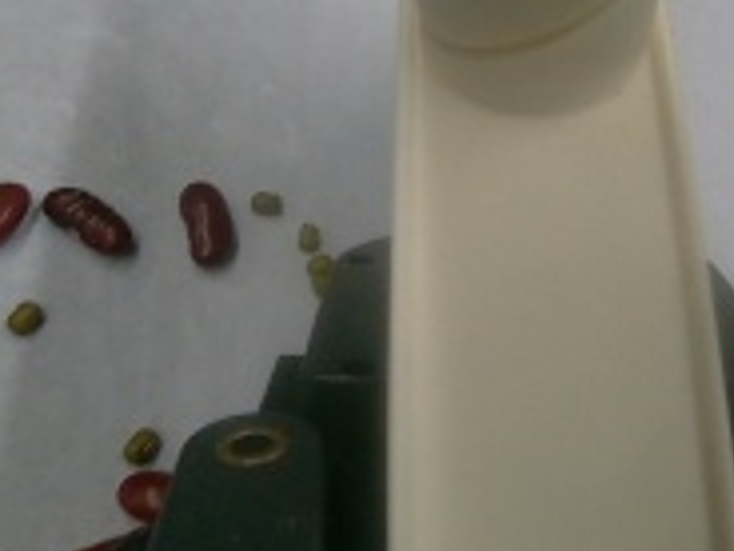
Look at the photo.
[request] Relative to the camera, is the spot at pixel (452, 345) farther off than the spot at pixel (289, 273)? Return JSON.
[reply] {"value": false}
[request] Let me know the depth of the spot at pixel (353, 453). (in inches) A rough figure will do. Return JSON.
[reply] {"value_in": 3}
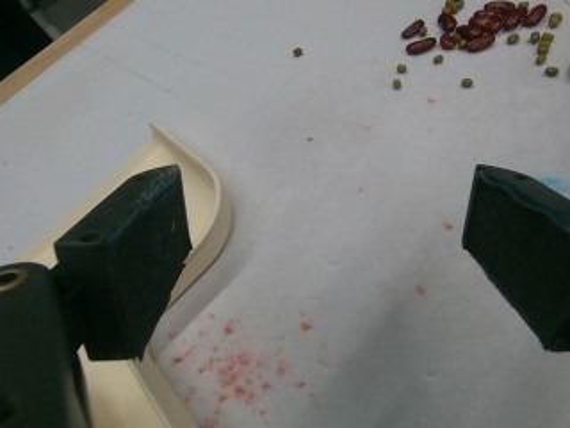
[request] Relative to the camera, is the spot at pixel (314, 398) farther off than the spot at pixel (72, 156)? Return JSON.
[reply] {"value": false}
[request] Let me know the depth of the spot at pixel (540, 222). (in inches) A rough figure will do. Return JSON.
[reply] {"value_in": 3}
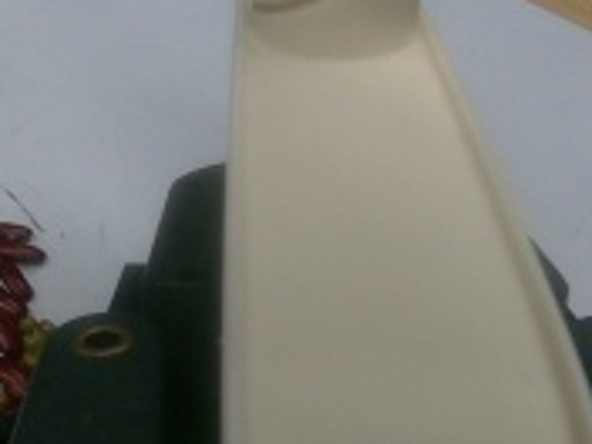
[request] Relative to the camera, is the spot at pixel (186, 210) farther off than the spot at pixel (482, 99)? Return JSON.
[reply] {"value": false}
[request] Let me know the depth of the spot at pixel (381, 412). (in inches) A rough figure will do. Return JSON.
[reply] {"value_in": 3}
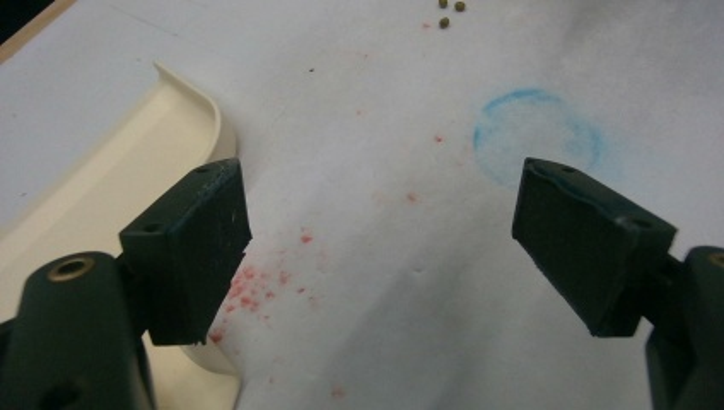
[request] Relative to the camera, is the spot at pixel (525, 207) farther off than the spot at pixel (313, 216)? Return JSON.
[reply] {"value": false}
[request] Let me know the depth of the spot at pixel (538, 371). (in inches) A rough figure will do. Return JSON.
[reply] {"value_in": 4}
